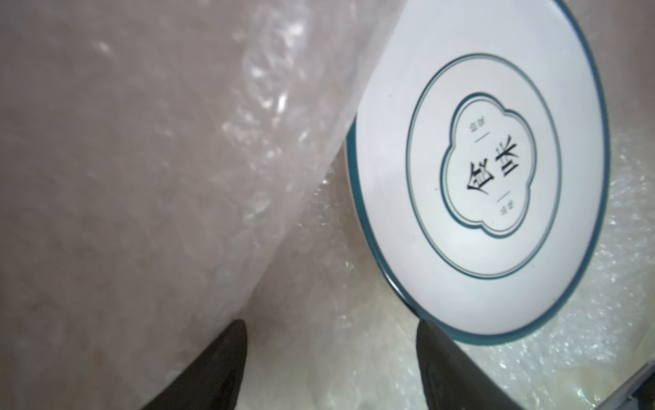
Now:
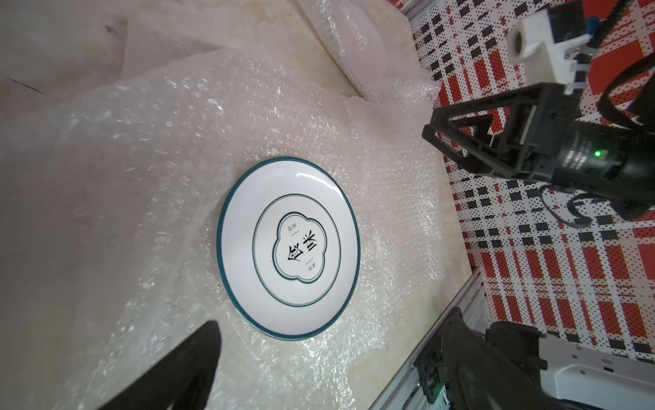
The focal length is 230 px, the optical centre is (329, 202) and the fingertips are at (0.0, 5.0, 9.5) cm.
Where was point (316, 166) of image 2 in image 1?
out of view
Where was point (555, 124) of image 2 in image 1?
out of view
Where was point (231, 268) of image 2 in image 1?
[371, 190]
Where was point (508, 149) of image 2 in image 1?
out of view
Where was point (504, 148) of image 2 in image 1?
out of view
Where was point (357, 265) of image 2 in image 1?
[599, 214]
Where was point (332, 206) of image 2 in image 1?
[554, 87]
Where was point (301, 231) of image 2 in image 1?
[493, 135]
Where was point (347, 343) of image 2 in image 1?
[553, 347]
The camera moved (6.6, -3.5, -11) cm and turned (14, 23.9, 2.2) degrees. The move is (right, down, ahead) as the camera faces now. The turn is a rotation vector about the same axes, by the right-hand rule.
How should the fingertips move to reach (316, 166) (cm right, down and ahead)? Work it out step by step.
In image 1: out of view, so can't triangulate
Estimated depth: about 30.3 cm
Right of the camera: about -1.7 cm
Down from the camera: about -4.4 cm
From the fingertips = (right, down, depth) - fingertips = (-1.7, -4.4, 30.3) - (0.0, 5.0, 9.5) = (-1.7, -9.4, 20.8) cm
Between the fingers? no
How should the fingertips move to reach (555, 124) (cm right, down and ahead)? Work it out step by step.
In image 1: out of view, so can't triangulate
Estimated depth: about 17.8 cm
Right of the camera: about 17.5 cm
Down from the camera: about -5.6 cm
From the fingertips = (right, down, depth) - fingertips = (17.5, -5.6, 17.8) - (0.0, 5.0, 9.5) = (17.5, -10.6, 8.3) cm
Between the fingers? no
